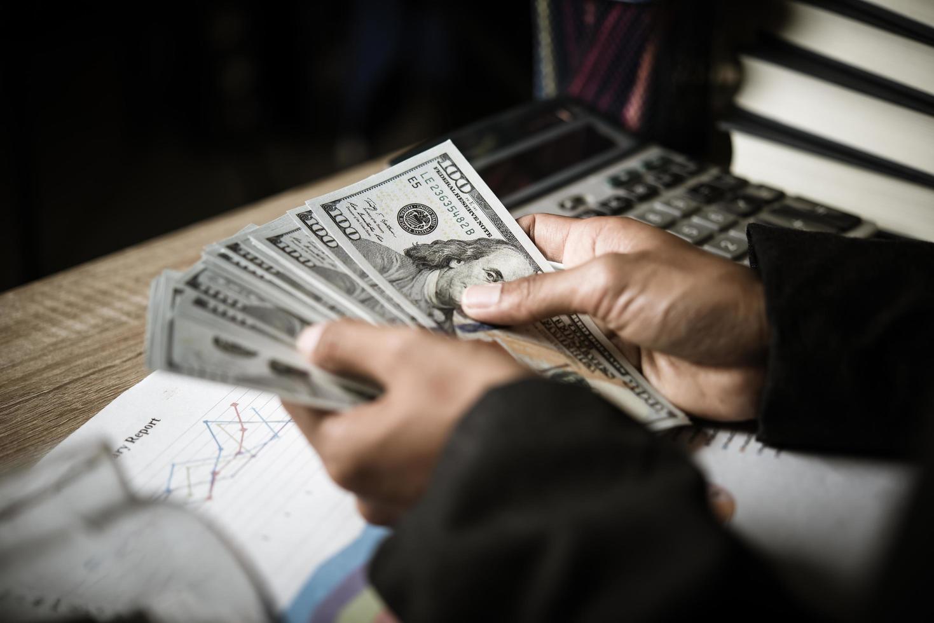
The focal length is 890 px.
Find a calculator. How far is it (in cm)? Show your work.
Location: (625, 177)
Endpoints: (394, 159), (872, 234)
Span in pixels = sqrt((872 - 394)**2 + (234 - 159)**2) = 484 px
True span ~ 21.2 cm
Distance from the camera = focal length * true span / span in pixels = 890 * 21.2 / 484 = 39.0 cm
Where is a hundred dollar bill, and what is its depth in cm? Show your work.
Location: (461, 250)
Endpoints: (358, 183), (674, 424)
Span in pixels = sqrt((674 - 358)**2 + (424 - 183)**2) = 397 px
True span ~ 13.9 cm
Distance from the camera = focal length * true span / span in pixels = 890 * 13.9 / 397 = 31.2 cm
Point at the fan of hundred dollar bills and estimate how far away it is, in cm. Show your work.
Location: (374, 283)
Endpoints: (154, 287), (591, 320)
Span in pixels = sqrt((591 - 154)**2 + (320 - 287)**2) = 438 px
True span ~ 14.5 cm
Distance from the camera = focal length * true span / span in pixels = 890 * 14.5 / 438 = 29.5 cm
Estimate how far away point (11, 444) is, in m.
0.274
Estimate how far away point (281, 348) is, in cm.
26.0
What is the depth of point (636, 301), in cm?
26.8
